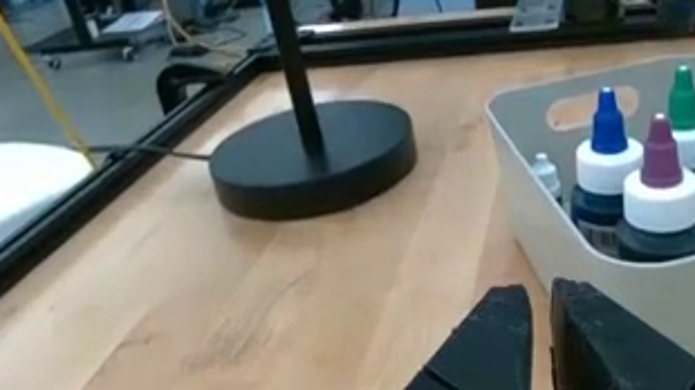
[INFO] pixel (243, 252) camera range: 18.9 in
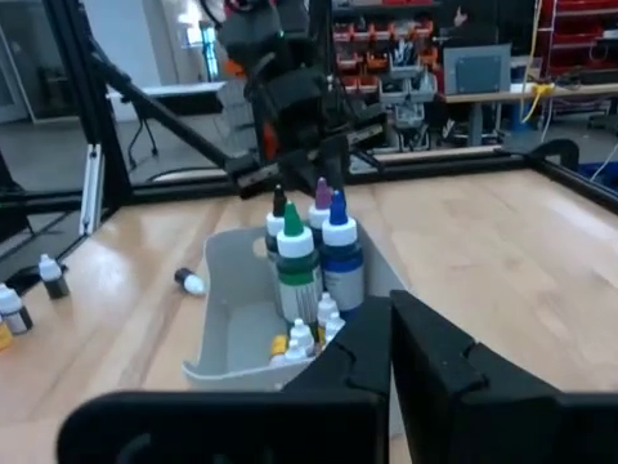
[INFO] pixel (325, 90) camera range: 16.7 in
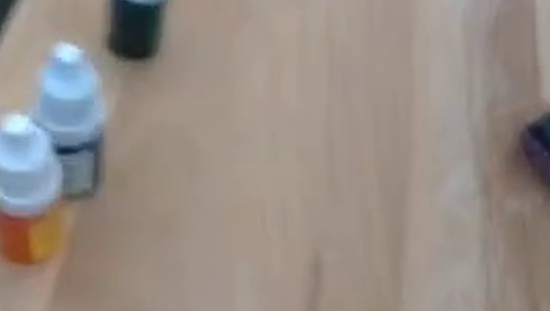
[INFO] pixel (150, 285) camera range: 6.8 in
